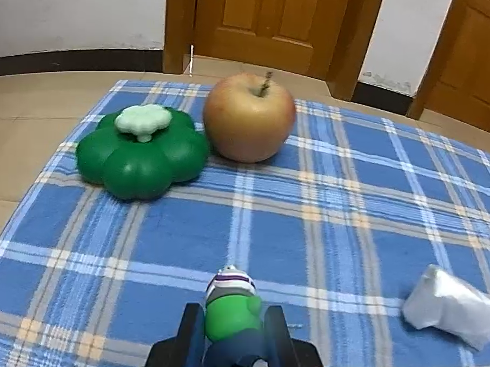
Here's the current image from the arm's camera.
Width-wise, the apple comes in at 0.065 m.
In this image, the depth of the small green-shirted plastic figurine at [234, 324] is roughly 0.113 m.
